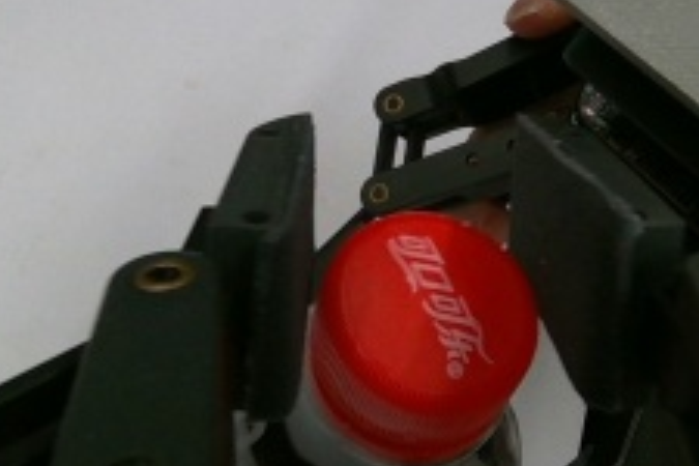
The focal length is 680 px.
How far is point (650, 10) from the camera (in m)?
0.097
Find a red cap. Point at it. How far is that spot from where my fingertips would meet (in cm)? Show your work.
Where the fingertips would meet: at (424, 209), depth ≈ 11.4 cm
Red cap: at (424, 343), depth ≈ 9.7 cm
Forward = object depth - fingertip depth = 9.7 - 11.4 = -1.7 cm
Right of the fingertips ≈ -0.1 cm
Down from the fingertips ≈ 1.8 cm
Distance = √(forward² + right² + down²) = √((-1.7)² + (-0.1)² + 1.8²) = 2.5 cm
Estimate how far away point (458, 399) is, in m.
0.095
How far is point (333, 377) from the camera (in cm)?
10.1
